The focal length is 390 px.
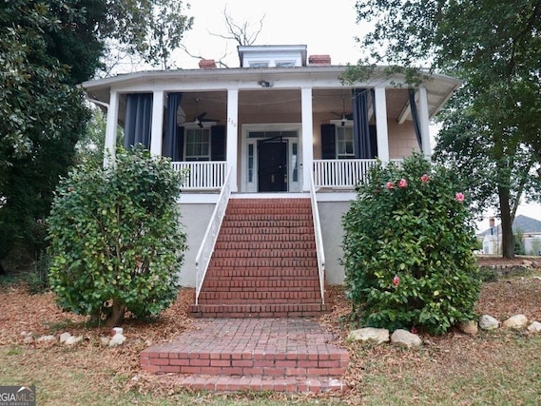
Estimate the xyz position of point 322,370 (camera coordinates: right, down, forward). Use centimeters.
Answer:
(48, 153, 354)

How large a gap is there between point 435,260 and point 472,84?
158 inches

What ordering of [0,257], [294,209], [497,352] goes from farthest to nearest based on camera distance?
[0,257]
[294,209]
[497,352]

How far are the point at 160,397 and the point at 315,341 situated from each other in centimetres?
166

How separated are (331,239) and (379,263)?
397cm

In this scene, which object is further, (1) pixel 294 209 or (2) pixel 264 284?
(1) pixel 294 209

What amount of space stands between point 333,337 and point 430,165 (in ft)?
7.81

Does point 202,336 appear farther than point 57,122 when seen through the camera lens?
No

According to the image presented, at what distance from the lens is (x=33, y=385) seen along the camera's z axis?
3.44 metres

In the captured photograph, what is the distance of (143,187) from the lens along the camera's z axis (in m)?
4.96

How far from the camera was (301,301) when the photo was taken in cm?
591

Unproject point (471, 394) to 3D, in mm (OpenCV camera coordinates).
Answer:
(1655, 1576, 3167)

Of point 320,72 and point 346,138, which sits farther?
point 346,138

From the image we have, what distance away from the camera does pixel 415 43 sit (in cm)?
722

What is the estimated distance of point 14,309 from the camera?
633cm

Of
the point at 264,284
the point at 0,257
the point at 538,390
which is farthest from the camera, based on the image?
the point at 0,257

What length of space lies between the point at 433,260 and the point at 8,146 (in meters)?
8.53

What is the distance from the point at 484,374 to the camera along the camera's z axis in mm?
3453

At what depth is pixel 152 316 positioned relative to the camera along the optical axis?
4.93m

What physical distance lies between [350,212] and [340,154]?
20.5 feet

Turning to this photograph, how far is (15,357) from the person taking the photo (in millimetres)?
4029

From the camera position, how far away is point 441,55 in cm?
678

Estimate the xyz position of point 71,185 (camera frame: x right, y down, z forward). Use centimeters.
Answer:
(-244, -21, 484)
